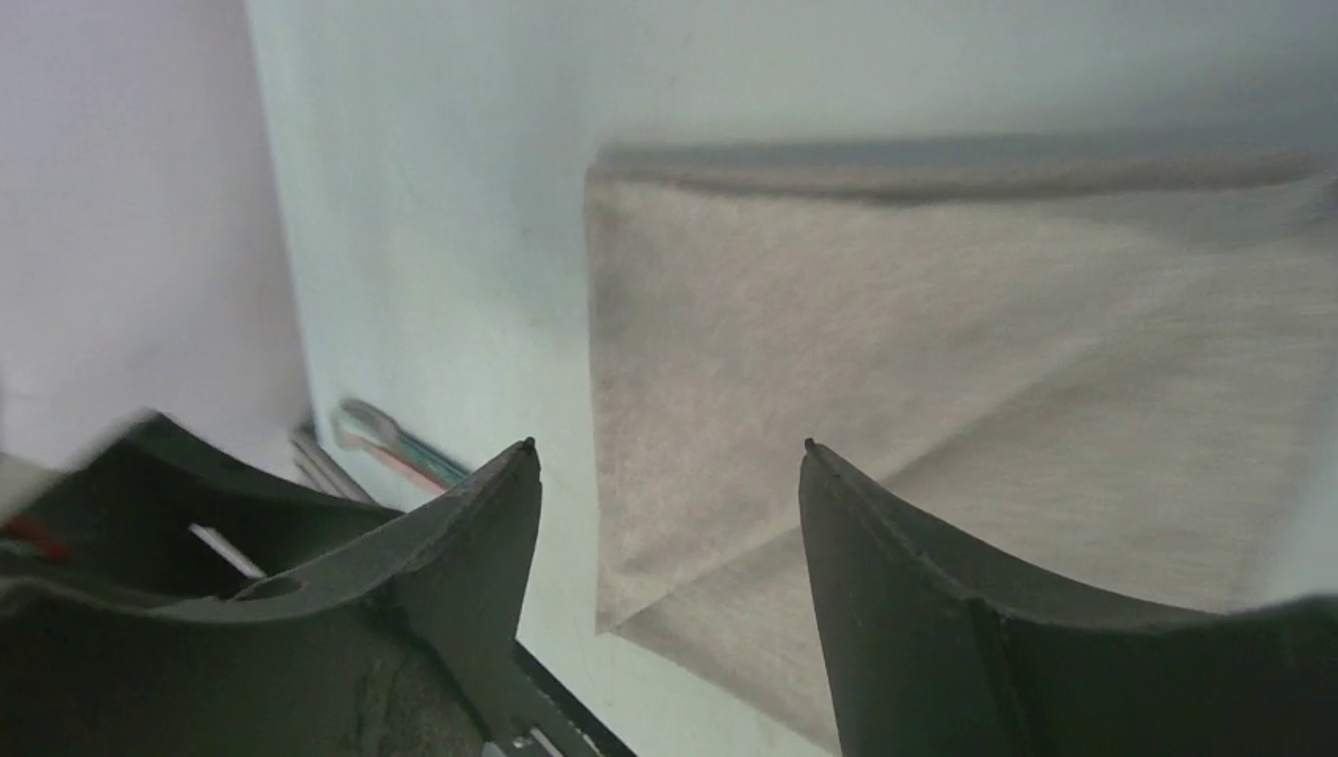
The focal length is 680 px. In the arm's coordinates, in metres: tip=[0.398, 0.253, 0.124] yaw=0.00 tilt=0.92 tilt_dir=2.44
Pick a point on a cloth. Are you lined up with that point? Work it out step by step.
Cloth: at (1039, 331)
Spot straight below the gripper: (902, 351)
Offset right in the picture ≈ 0.039 m
Offset up in the picture ≈ 0.015 m
Picture right, in the arm's axes = (cos(yaw), sin(yaw)) = (cos(0.00), sin(0.00)) = (1.000, 0.000)
Picture up, in the arm's axes = (-sin(yaw), cos(yaw)) = (0.000, 1.000)
Move = offset right * picture right + offset up * picture up = 0.039 * (1.000, 0.000) + 0.015 * (0.000, 1.000) = (0.039, 0.015) m
New position = tip + move = (0.398, 0.253) + (0.039, 0.015) = (0.437, 0.268) m
Length of the move = sqrt(0.039^2 + 0.015^2) = 0.042 m
Lined up (within 0.02 m)? 0.042 >= 0.02, so no
